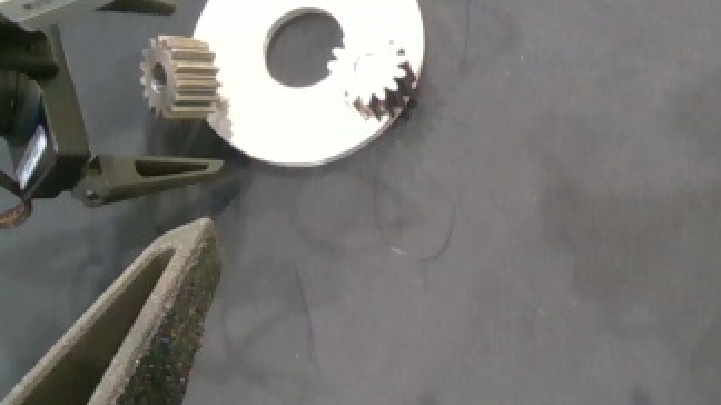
Does the larger gear measure less than 7 cm from side to side? True or false?
Answer:
true
Depth reading at the disc (centimeters)? Leave out the unit.
Answer:
40.1
